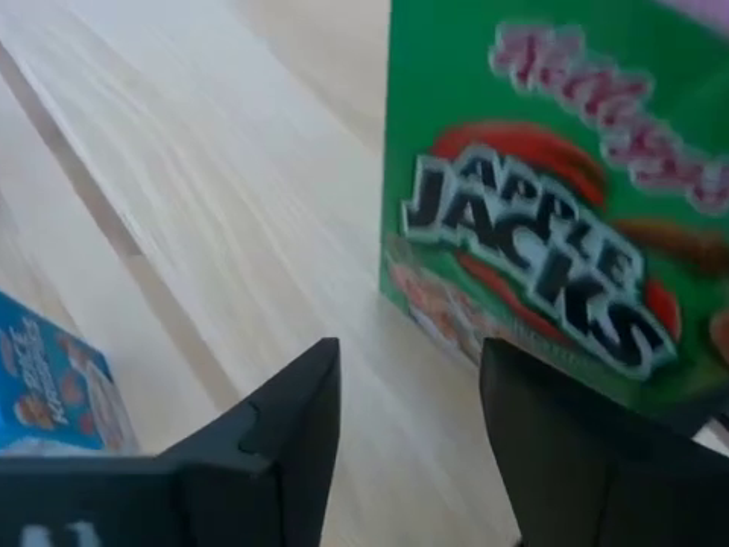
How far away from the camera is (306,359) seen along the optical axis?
92 millimetres

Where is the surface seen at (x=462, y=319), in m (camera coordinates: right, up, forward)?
(0.025, -0.012, 0.127)

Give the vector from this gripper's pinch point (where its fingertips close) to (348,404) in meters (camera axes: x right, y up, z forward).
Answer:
(-0.016, -0.020, 0.038)

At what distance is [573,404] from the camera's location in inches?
2.86

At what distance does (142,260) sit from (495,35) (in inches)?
12.75

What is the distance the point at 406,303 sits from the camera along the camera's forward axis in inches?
5.94

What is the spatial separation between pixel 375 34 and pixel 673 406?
18.7 cm

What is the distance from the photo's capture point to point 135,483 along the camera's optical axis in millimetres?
35

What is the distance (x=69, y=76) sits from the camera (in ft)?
0.671

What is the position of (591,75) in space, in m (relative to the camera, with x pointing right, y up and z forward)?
(0.025, 0.022, 0.054)

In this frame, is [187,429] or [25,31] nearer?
[25,31]

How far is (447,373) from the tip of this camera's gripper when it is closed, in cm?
4.5

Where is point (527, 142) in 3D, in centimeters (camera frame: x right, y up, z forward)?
(2.3, 1.8, 6.9)

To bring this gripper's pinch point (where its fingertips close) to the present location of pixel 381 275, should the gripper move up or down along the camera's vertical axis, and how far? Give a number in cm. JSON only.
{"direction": "up", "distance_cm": 1.8}

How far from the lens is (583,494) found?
6.3cm

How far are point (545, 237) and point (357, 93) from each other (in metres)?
0.140

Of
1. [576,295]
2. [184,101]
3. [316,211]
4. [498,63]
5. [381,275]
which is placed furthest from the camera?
[184,101]

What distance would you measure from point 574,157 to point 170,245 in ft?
0.466

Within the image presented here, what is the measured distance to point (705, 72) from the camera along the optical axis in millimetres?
46

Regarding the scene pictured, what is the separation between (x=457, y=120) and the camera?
0.253 feet

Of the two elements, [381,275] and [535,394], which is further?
[381,275]

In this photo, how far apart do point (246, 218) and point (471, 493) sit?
11.4 centimetres

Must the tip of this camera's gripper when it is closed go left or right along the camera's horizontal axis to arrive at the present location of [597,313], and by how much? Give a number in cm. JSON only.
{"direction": "right", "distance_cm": 2.8}

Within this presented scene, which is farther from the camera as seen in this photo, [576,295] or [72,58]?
[72,58]

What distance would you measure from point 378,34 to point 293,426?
0.193 meters

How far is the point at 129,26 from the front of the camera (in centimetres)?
21.7

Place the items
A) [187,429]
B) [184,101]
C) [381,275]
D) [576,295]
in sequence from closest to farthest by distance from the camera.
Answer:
1. [576,295]
2. [381,275]
3. [184,101]
4. [187,429]
